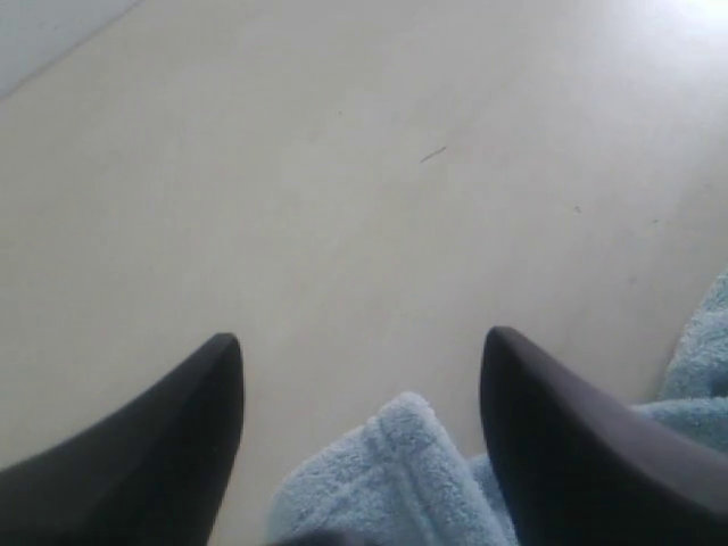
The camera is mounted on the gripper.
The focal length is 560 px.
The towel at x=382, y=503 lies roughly ten centimetres from the fingertips.
